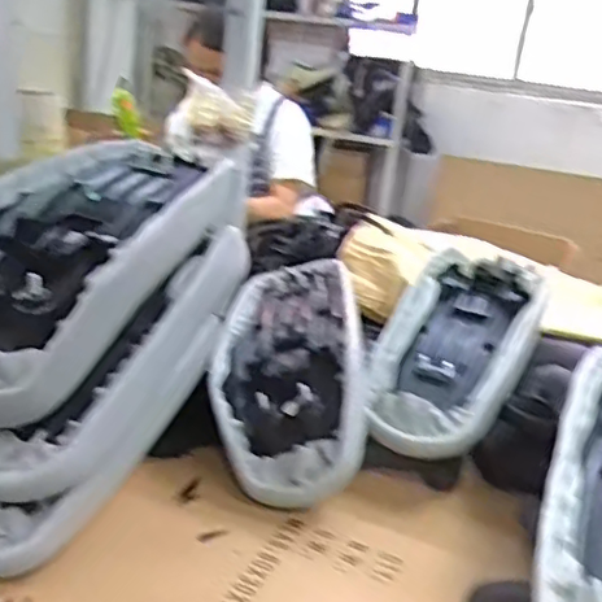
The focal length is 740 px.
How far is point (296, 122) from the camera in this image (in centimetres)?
177.5

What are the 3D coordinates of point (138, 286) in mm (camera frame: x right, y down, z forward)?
(-143, -13, 645)

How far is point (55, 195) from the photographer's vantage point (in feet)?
2.392

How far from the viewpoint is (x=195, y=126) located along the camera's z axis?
3.512 feet

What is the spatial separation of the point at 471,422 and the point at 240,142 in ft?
1.902

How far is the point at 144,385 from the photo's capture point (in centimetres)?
68.7

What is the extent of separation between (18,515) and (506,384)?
0.533 meters

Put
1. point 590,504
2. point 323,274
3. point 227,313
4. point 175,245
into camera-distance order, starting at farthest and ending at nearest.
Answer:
point 323,274, point 227,313, point 175,245, point 590,504

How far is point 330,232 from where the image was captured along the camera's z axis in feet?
4.234

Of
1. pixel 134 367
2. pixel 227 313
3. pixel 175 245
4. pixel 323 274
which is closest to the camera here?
pixel 134 367

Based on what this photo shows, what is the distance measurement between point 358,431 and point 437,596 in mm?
174

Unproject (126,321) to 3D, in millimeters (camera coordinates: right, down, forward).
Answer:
(-156, 18, 657)

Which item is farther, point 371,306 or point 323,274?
point 371,306

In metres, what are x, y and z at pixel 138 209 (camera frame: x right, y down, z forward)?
(-0.159, -0.089, 0.717)

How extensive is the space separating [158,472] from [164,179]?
0.317 metres

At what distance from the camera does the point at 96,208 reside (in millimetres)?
727

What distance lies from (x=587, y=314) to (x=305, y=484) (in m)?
0.998

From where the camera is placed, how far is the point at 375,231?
4.249 ft

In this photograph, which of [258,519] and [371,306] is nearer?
[258,519]

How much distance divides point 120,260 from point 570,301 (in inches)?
46.52

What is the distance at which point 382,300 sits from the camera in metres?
1.215

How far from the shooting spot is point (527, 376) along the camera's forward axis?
92.7cm

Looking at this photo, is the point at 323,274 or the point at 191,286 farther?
the point at 323,274
